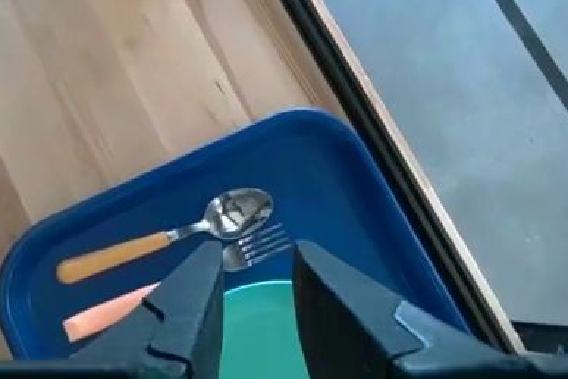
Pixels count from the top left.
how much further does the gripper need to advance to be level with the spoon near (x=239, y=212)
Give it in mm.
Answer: 297
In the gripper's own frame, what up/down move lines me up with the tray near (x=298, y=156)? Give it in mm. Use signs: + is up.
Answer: -88
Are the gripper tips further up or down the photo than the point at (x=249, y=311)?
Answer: up
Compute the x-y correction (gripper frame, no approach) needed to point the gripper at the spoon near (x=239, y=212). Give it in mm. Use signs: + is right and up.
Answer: 10, -124
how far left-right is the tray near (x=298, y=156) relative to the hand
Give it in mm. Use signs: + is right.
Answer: 69
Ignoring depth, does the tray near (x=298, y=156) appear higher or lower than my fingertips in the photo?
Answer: higher
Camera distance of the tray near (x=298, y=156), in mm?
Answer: 467
